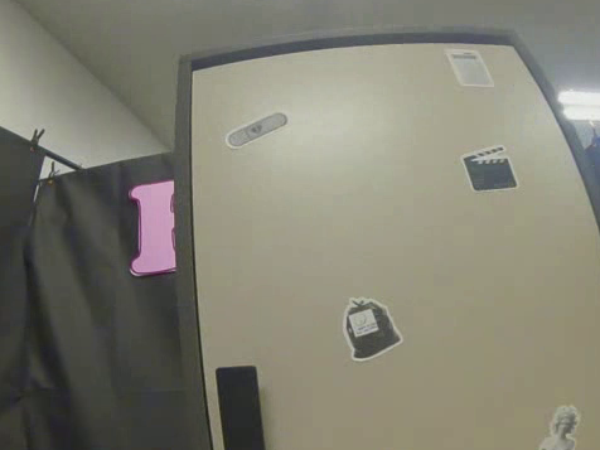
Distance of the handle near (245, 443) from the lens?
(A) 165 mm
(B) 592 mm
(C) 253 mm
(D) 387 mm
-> (C) 253 mm
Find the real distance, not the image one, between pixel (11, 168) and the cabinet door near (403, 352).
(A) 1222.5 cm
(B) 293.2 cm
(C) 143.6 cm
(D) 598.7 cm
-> (C) 143.6 cm
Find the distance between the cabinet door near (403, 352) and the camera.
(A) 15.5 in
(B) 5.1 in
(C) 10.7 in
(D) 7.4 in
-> (C) 10.7 in
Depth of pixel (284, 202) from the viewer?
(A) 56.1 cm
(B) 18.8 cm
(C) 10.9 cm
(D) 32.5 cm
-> (D) 32.5 cm
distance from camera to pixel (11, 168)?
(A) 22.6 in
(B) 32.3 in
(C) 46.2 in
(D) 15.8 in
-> (C) 46.2 in
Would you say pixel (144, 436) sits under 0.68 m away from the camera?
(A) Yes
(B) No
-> (B) No
